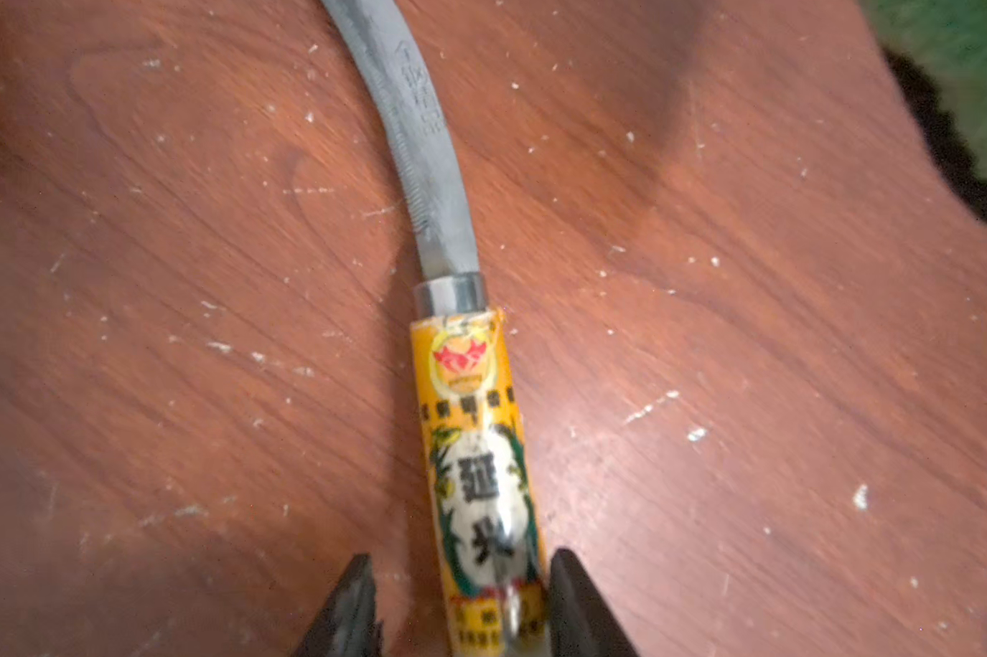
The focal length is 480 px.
<question>Camera distance of the labelled sickle seen at (476,483)? Use cm.</question>
<answer>9.1 cm</answer>
<question>On the wrist camera, does the arm need to shift up or down to be pointed dead at the labelled sickle seen at (476,483)?</question>
<answer>up</answer>
<question>Lateral shift needed to align the end effector with the labelled sickle seen at (476,483)? Use cm.</question>
<answer>right: 0.2 cm</answer>
